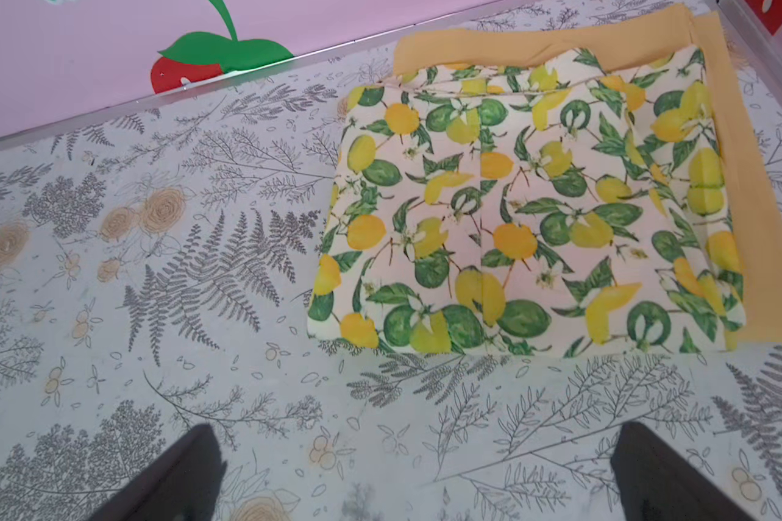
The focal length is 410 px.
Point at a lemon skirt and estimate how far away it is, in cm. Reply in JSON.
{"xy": [529, 214], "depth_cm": 23.5}
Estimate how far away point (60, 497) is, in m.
0.256
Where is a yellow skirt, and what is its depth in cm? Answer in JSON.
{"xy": [767, 237], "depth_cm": 24.3}
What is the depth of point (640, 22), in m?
0.321
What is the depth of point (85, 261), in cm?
33.3
